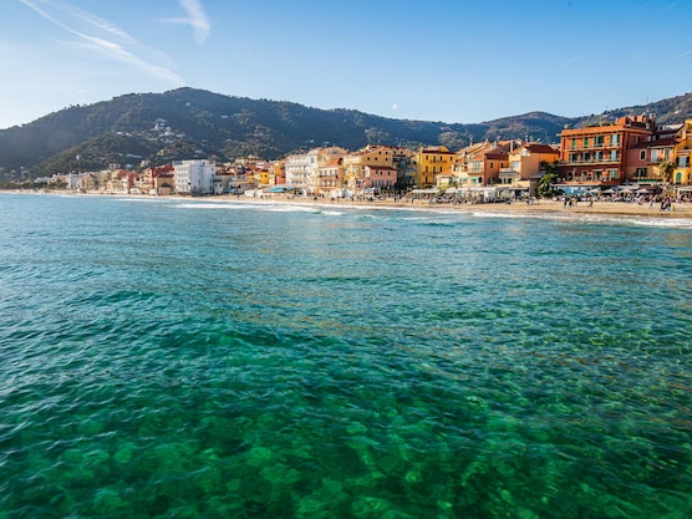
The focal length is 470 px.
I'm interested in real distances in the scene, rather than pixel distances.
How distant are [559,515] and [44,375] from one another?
996cm

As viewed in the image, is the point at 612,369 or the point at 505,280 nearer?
the point at 612,369

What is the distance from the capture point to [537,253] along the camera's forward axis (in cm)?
2758

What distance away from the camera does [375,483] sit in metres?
6.49

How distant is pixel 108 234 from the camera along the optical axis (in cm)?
3949

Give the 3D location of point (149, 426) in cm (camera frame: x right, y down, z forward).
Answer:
(-329, 280, 793)

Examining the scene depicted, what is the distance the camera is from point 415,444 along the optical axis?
7381mm

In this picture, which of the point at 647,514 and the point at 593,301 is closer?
the point at 647,514

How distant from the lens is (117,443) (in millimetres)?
7418

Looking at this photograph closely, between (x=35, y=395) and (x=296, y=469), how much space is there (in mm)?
5782

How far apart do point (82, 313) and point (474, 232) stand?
32237 millimetres

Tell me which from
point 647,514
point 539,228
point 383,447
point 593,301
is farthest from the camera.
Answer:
point 539,228

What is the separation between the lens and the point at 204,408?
28.0 feet

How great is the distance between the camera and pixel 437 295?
16955 mm

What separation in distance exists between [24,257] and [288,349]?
2315 centimetres

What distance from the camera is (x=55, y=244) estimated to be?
32.8 m

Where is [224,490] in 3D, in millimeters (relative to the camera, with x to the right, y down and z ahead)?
(-1627, 3103, 6335)

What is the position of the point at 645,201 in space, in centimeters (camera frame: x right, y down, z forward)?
(3731, -728, 5924)

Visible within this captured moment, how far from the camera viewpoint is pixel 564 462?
6.94m

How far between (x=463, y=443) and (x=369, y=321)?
655 cm

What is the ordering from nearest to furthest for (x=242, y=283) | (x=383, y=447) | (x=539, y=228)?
(x=383, y=447)
(x=242, y=283)
(x=539, y=228)

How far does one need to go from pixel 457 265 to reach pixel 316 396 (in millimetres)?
15709

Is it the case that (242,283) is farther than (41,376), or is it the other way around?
(242,283)
